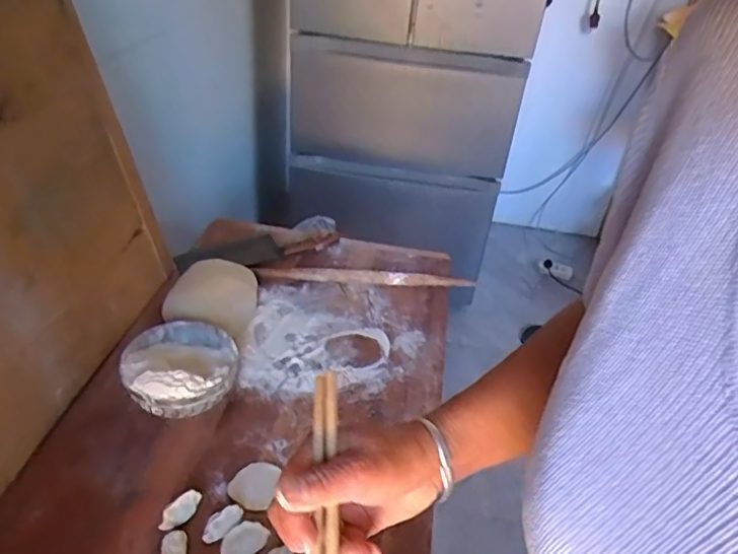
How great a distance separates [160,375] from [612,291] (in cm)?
58.6

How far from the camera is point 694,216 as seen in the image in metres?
0.23

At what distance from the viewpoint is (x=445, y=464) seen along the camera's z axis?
1.235 ft

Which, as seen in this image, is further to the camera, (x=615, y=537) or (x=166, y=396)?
(x=166, y=396)

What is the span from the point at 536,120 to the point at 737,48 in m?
2.04

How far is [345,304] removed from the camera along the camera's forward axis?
39.02 inches

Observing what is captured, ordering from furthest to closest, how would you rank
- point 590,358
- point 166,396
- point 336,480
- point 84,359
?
point 84,359 > point 166,396 > point 336,480 > point 590,358

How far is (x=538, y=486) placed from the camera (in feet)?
0.86

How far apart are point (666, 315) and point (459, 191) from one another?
153.2cm

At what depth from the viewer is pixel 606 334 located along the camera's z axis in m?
0.26

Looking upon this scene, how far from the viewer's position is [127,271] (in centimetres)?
89.9

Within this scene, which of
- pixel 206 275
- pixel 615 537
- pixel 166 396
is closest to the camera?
pixel 615 537

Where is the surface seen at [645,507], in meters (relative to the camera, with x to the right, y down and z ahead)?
(0.105, 0.087, 0.220)

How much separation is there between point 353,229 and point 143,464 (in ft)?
3.80

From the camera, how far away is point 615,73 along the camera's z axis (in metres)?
2.06

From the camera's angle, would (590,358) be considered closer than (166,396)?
Yes

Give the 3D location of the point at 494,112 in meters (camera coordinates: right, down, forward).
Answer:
(0.336, -0.443, 1.560)

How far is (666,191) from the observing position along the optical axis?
0.808ft

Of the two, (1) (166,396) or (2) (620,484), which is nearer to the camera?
(2) (620,484)

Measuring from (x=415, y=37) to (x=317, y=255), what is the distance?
70.1 cm

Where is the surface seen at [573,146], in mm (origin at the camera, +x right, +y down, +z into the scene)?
(775, -494, 2204)

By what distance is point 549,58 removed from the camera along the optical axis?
2.02 meters

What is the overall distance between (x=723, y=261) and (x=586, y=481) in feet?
0.34
